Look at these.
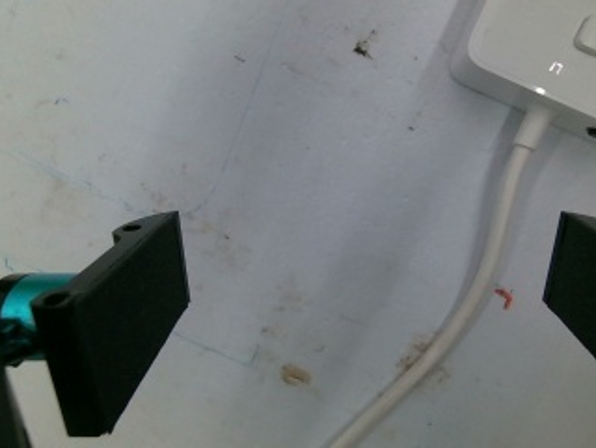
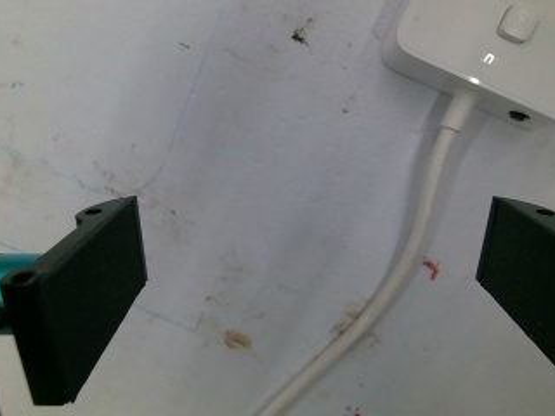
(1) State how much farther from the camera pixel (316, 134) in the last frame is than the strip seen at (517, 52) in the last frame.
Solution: 40 mm
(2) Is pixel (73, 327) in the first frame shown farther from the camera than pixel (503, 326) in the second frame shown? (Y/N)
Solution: N
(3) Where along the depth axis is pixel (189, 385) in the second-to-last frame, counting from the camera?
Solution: 222 mm
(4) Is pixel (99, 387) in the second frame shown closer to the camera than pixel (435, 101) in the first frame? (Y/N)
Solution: N
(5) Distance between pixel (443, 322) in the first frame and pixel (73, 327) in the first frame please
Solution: 171 mm
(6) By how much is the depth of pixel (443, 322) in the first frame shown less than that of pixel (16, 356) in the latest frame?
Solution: 35 mm
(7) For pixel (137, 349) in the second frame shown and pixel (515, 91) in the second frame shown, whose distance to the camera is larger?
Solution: Pixel (137, 349) in the second frame shown
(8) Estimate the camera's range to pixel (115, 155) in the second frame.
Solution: 202 mm
